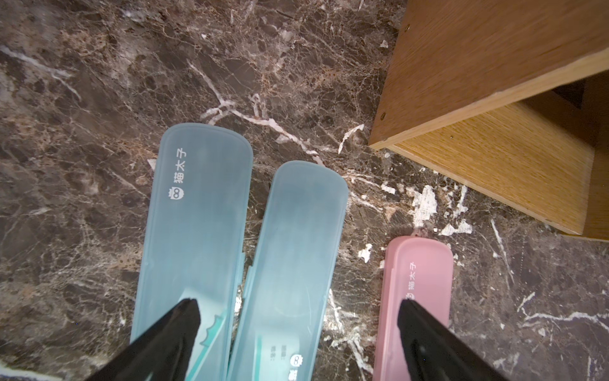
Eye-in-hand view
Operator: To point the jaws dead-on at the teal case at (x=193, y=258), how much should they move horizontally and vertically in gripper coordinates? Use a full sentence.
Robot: In the gripper's own frame, pointing the fingers straight at the teal case at (x=193, y=258) calls for a shift of 8.4 centimeters to the left and 3.7 centimeters down.
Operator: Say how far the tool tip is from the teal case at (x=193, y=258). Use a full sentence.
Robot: The teal case at (x=193, y=258) sits 11.5 centimeters from the gripper's fingertips.
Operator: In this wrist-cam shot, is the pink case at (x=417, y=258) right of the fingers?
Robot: Yep.
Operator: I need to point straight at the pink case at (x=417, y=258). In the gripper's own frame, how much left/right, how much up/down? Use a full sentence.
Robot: In the gripper's own frame, pointing the fingers straight at the pink case at (x=417, y=258) calls for a shift of 12.4 centimeters to the right and 7.0 centimeters down.
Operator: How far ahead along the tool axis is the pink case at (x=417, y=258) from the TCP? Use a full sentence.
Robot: In the gripper's forward direction, the gap from the tips to the pink case at (x=417, y=258) measures 10.4 centimeters.
